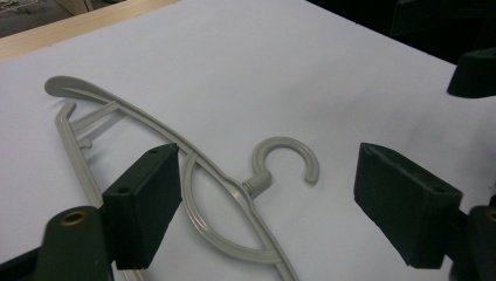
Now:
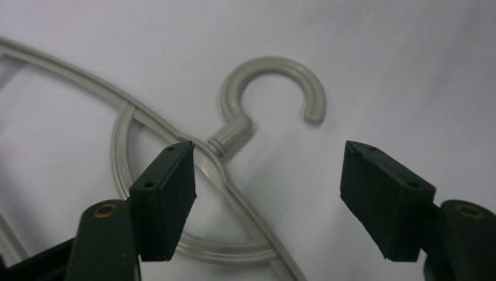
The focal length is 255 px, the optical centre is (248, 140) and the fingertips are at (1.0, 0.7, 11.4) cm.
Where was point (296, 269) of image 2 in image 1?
[293, 272]
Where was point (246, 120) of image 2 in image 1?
[268, 174]
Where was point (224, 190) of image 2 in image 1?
[251, 215]
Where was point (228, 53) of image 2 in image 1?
[259, 130]
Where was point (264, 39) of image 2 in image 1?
[283, 125]
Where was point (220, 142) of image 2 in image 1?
[251, 185]
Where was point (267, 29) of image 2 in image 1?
[285, 119]
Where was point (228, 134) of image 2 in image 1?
[256, 180]
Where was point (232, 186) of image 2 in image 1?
[256, 214]
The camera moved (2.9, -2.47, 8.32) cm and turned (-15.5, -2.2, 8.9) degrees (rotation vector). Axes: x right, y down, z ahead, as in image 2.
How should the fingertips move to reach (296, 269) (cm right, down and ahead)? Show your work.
Same point in image 1: (293, 272)
Lens distortion: small
With the camera's turn undone = (293, 272) rotated by (15.5, 2.2, -8.9) degrees = (312, 186)
Shift in y = 186 - 269 = -83 px
Pixels from centre = 186 - 140 = 46 px
Depth = (focal length * move down - pixels from centre * move ahead) / shift = (255 * (-2.47) - 46 * 8.32) / (-83) = (-629.85 - 382.72) / (-83) = -1012.57 / (-83) = 12.2 cm
Right of the camera = (x - centre x) * depth / focal length = (296 - 248) * 12.2 / 255 = 2.3 cm
Down from the camera = (y - centre y) * depth / focal length = (269 - 140) * 12.2 / 255 = 6.2 cm
Offset = (right, down, depth) - fingertips = (2.3, 6.2, 12.2) - (1.0, 0.7, 11.4) = (1.3, 5.5, 0.8) cm
Between the fingers? no
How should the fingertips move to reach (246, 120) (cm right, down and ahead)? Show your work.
Same point in image 1: (268, 174)
Lens distortion: small
With the camera's turn undone = (268, 174) rotated by (15.5, 2.2, -8.9) degrees = (278, 101)
Shift in x = 278 - 246 = 32 px
Pixels from centre = 278 - 248 = 30 px
Depth = (focal length * move right - pixels from centre * move ahead) / shift = (255 * 2.9 - 30 * 8.32) / 32 = (739.5 - 249.6) / 32 = 489.9 / 32 = 15.3 cm
Right of the camera = (x - centre x) * depth / focal length = (246 - 248) * 15.3 / 255 = -0.1 cm
Down from the camera = (y - centre y) * depth / focal length = (120 - 140) * 15.3 / 255 = -1.2 cm
Offset = (right, down, depth) - fingertips = (-0.1, -1.2, 15.3) - (1.0, 0.7, 11.4) = (-1.1, -1.9, 3.9) cm
Between the fingers? no
